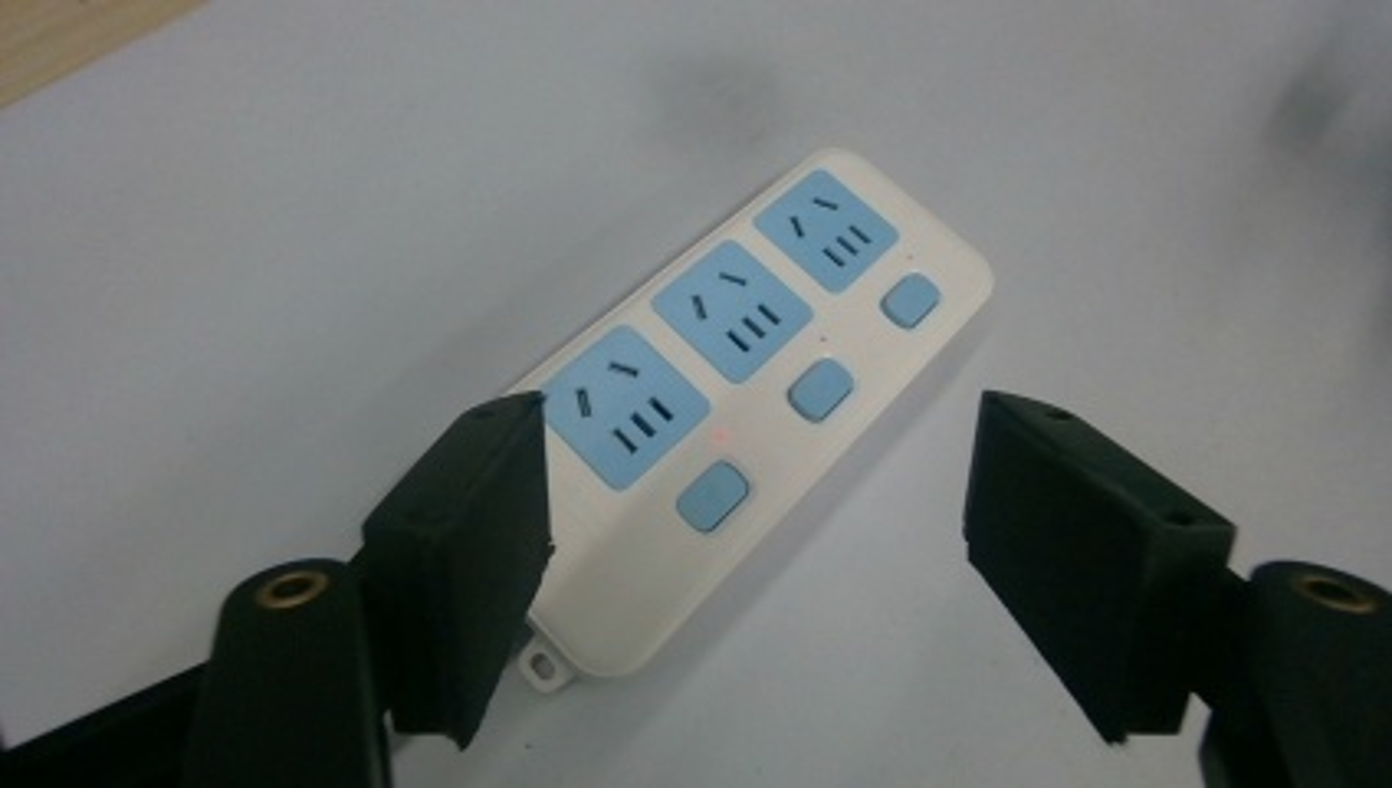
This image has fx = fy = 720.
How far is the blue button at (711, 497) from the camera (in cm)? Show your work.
Physical size: about 1.7 cm
Endpoints: (688, 521), (737, 472)
Size in pixels = sqrt((737 - 688)^2 + (521 - 472)^2) = 69 px
Depth = focal length * physical size / size in pixels = 720 * 1.7 / 69 = 17.7 cm
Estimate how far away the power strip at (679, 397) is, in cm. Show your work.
Physical size: about 7.0 cm
Endpoints: (597, 319), (792, 505)
Size in pixels = sqrt((792 - 597)^2 + (505 - 319)^2) = 269 px
Depth = focal length * physical size / size in pixels = 720 * 7.0 / 269 = 18.7 cm
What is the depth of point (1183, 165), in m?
0.29
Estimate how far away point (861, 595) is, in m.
0.20
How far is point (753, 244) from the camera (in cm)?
20.7
